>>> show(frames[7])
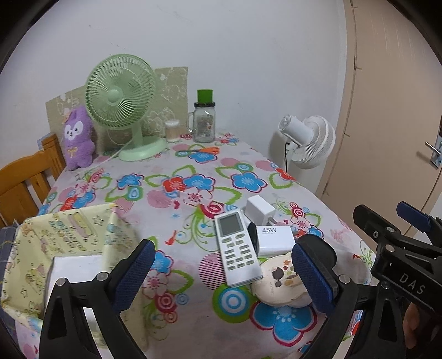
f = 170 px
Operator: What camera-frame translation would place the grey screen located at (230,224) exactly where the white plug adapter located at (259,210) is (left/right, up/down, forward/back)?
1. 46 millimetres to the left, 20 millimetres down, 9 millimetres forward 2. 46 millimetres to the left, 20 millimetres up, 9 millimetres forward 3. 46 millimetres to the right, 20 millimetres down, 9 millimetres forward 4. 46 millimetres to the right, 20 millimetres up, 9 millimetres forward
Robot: 4
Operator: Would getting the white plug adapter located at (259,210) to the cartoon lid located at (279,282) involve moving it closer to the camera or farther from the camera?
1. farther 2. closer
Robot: 2
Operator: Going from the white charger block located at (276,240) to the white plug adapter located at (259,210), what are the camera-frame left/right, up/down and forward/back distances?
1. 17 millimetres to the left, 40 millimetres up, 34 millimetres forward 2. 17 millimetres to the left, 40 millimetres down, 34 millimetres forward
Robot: 1
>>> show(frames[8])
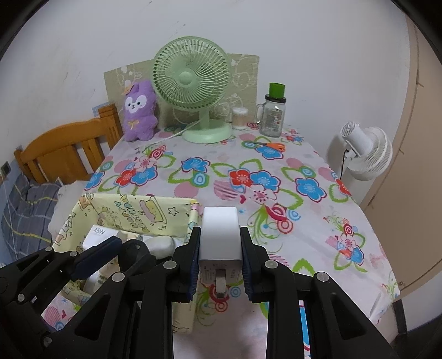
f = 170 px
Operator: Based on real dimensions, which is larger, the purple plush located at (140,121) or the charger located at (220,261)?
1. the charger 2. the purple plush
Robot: 2
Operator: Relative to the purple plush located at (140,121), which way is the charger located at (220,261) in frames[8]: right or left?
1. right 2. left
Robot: 1
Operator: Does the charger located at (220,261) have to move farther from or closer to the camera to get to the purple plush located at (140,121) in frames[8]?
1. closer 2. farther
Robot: 2
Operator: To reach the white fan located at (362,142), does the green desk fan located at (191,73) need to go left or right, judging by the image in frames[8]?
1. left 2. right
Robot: 2
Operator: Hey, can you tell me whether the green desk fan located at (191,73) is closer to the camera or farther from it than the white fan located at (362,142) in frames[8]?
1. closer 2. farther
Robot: 1
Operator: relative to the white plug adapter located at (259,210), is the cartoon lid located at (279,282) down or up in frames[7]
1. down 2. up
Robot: 1
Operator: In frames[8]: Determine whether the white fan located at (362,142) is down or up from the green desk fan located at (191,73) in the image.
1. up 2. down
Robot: 2
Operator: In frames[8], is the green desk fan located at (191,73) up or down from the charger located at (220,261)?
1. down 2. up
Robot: 2
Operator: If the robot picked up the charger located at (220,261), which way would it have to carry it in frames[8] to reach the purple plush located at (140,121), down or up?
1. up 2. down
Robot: 1
